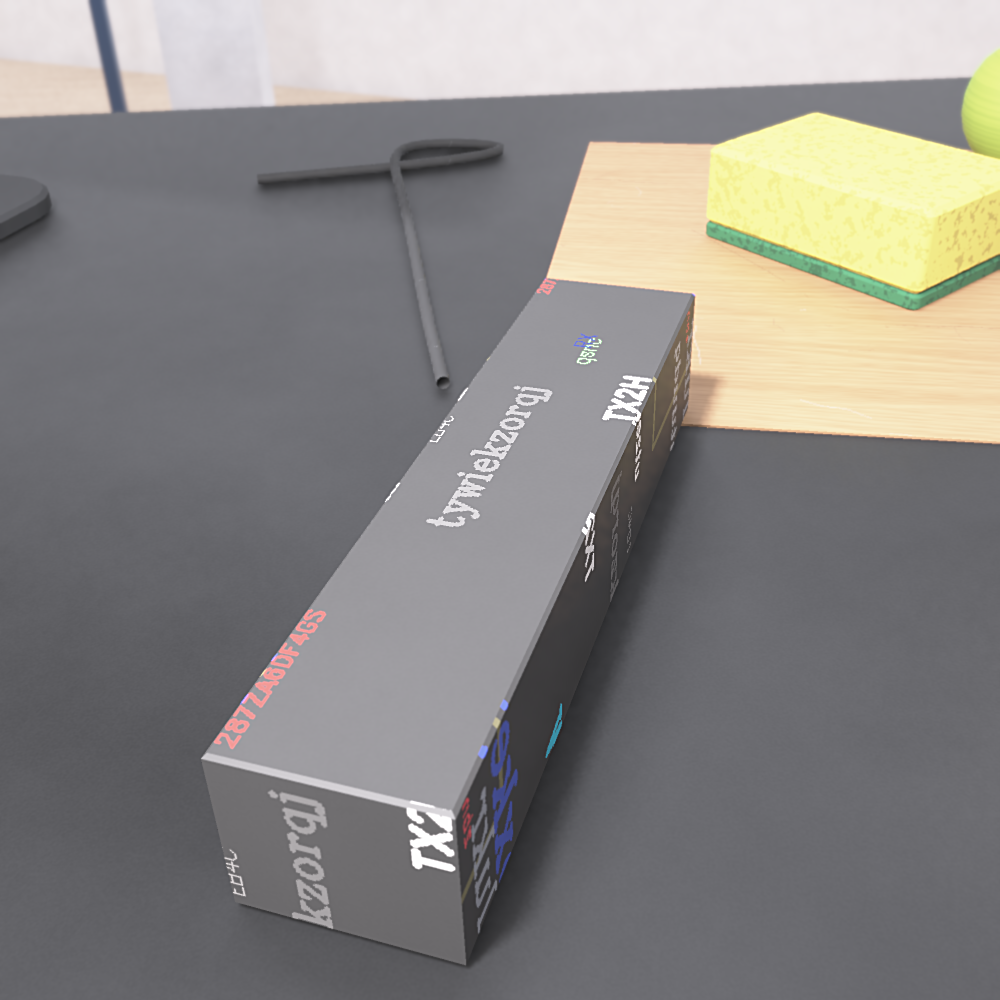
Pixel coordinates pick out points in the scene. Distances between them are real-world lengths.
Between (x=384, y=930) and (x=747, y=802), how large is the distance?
7.6cm

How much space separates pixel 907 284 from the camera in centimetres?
41.1

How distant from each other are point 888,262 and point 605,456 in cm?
19.4

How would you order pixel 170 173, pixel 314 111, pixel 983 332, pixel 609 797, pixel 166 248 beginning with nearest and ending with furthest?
pixel 609 797 < pixel 983 332 < pixel 166 248 < pixel 170 173 < pixel 314 111

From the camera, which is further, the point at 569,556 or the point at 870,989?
the point at 569,556

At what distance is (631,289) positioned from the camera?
13.56 inches

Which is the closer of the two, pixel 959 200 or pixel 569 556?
pixel 569 556

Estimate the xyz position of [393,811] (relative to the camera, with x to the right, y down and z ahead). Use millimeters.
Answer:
(-17, 49, 189)

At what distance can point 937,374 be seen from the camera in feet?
1.236

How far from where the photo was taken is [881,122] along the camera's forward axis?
594 mm

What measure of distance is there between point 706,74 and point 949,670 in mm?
3003

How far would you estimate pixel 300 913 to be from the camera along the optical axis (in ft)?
0.701

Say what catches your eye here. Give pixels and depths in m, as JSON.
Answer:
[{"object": "sponge", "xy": [859, 207], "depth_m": 0.414}]

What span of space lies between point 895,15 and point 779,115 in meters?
2.482

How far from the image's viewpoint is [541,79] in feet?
10.527

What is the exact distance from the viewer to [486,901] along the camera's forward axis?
213 mm

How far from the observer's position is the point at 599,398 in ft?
0.959

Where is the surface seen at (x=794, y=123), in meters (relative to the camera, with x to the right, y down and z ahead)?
(0.117, -0.149, 0.476)
